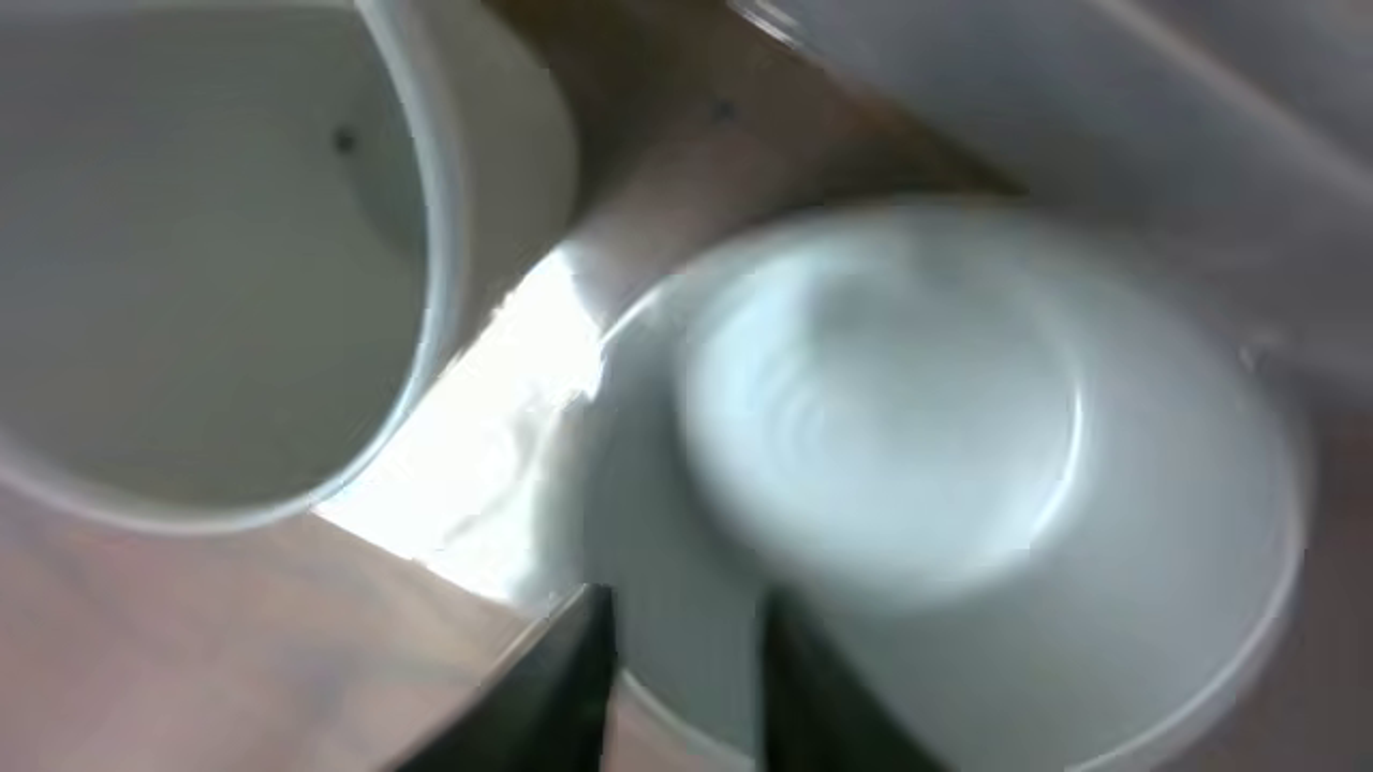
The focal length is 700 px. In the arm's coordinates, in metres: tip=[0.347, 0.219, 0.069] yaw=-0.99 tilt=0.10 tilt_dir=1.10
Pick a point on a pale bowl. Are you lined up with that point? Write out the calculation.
Pale bowl: at (902, 429)
Spot straight below the gripper: (696, 430)
Error right in the image: about 0.046 m
Error up in the image: about 0.003 m
Image right, in the arm's axes = (cos(yaw), sin(yaw)) = (cos(-0.99), sin(-0.99)) = (0.549, -0.836)
Image up, in the arm's axes = (-sin(yaw), cos(yaw)) = (0.836, 0.549)
Move = error right * image right + error up * image up = 0.046 * (0.549, -0.836) + 0.003 * (0.836, 0.549) = (0.028, -0.037) m
Goal = tip + move = (0.347, 0.219) + (0.028, -0.037) = (0.375, 0.182) m
Length of the move = sqrt(0.028^2 + (-0.037)^2) = 0.046 m
Lined up (within 0.02 m)? 0.046 >= 0.02, so no
